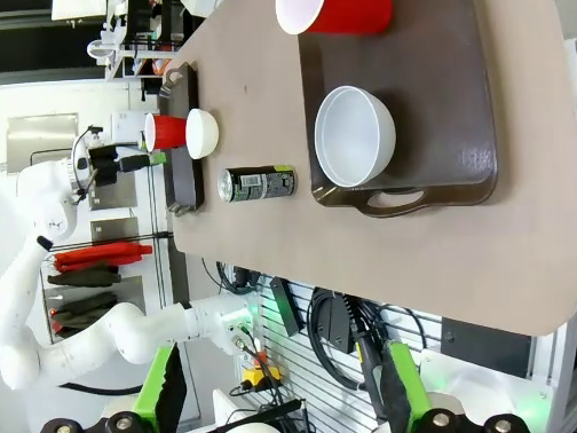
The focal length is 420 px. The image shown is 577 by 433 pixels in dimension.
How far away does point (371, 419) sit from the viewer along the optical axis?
2.503ft

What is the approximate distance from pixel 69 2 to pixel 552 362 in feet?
10.889

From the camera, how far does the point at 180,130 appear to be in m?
1.011

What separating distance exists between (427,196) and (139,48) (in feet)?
10.394

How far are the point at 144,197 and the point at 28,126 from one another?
156.5cm

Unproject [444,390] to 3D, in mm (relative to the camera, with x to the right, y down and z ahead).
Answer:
(247, 268, 581)

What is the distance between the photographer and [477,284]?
0.386 metres

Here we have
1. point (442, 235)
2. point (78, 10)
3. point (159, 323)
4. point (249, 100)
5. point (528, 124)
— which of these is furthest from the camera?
point (78, 10)

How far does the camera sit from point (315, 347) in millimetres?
876

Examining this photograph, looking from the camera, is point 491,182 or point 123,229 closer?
point 491,182

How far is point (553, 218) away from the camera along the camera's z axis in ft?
1.017

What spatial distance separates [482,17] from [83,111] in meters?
4.473

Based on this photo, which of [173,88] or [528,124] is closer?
[528,124]

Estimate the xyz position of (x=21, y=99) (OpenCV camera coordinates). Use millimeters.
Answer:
(-2830, -1300, 3683)

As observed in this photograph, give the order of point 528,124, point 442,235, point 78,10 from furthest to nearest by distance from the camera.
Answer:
point 78,10 > point 442,235 > point 528,124

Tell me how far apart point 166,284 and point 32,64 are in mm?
2962

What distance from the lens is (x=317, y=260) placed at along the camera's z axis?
62.5cm

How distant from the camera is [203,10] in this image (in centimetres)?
247.4

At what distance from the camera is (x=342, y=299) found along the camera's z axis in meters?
0.780

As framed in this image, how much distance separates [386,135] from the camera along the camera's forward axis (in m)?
0.423

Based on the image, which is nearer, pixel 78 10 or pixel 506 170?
pixel 506 170

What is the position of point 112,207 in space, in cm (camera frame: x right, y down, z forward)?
(-195.8, -11.4, 436.4)

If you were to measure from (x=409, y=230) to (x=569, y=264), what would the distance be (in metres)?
0.195
